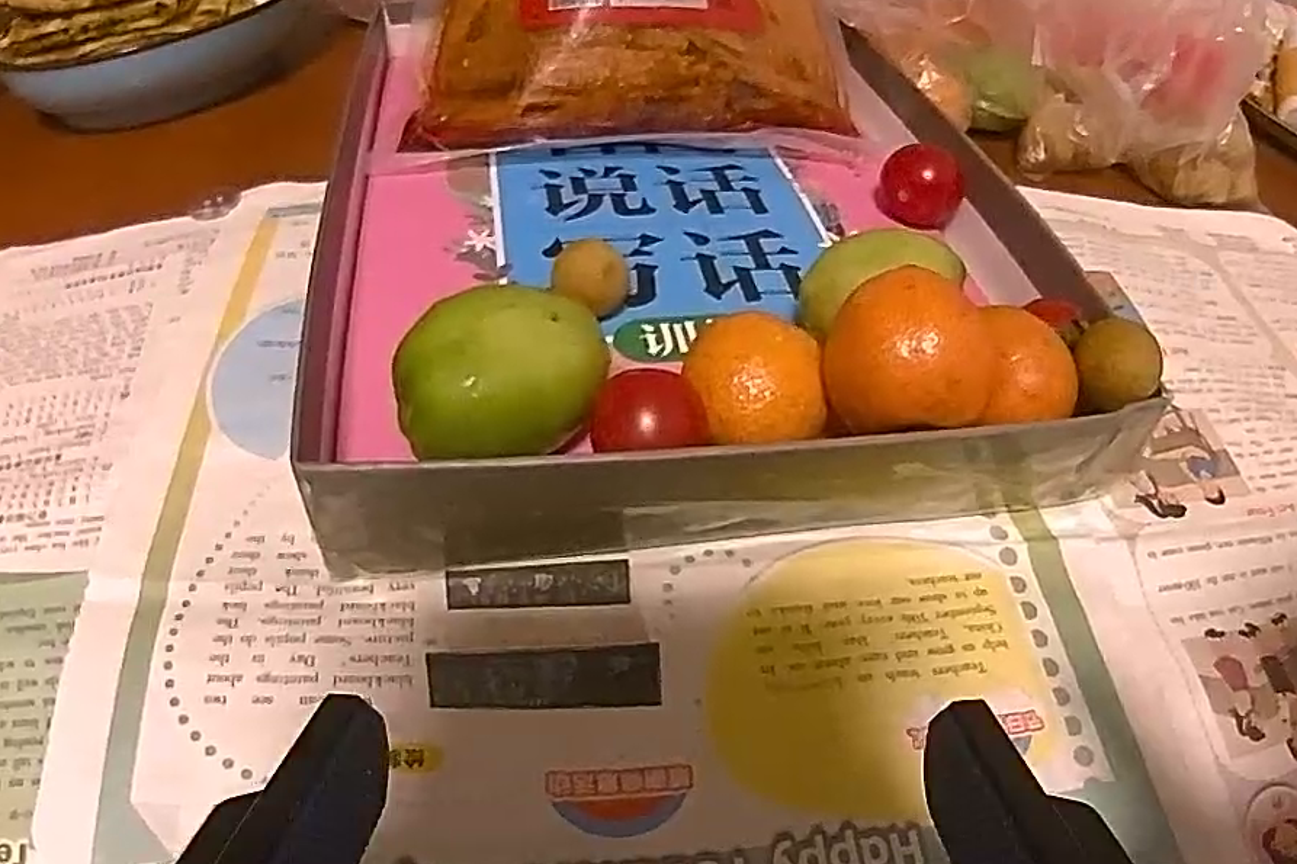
Prompt: Cutting the print down the middle and keeping only the left piece, would you still have most of the orange @ (912, 355)?
Response: no

Prompt: A time-of-flight sensor at the camera times light round trips. Which gives the shorter round trip: the red tomato @ (647, 407) or the red fruit @ (920, 185)?
Response: the red tomato

Prompt: From the camera's spot, on which side of the red tomato @ (647, 407) should I tell someone to look for the orange @ (912, 355), left or right?
Response: right

Prompt: If two balls were rolled at equal speed straight from the camera, one to the red fruit @ (920, 185) and one to the red tomato @ (647, 407), which object would be hit first, the red fruit @ (920, 185) or the red tomato @ (647, 407)?
Response: the red tomato

Prompt: Which way should a wrist camera swing, left or right, to re-center its view from the red fruit @ (920, 185) to the paler green fruit @ (501, 368)?
Response: left

Prompt: Would the red fruit @ (920, 185) be left of centre in a horizontally flipped copy of this image?
Response: yes

